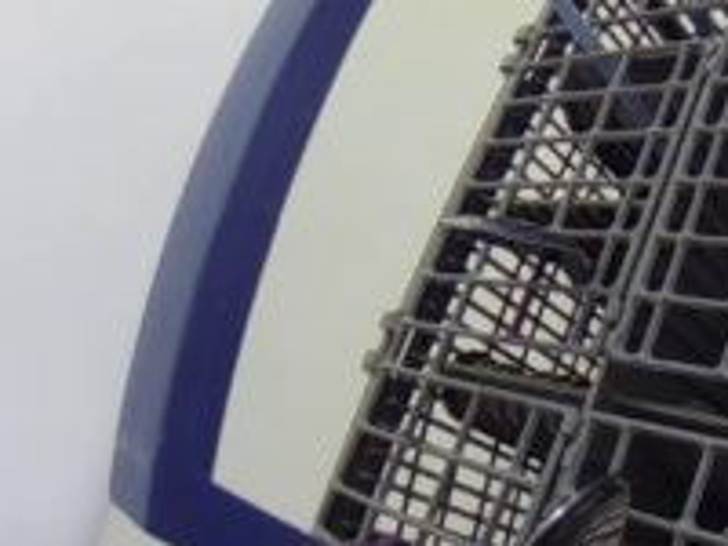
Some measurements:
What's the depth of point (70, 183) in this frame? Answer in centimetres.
59.5 centimetres.
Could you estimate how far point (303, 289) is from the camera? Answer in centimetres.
51.5 centimetres.
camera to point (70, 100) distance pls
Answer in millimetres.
591 millimetres.
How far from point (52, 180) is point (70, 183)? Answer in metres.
0.015 metres.
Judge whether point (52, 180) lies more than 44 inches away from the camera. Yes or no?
No.
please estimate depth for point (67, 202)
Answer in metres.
0.594 metres.
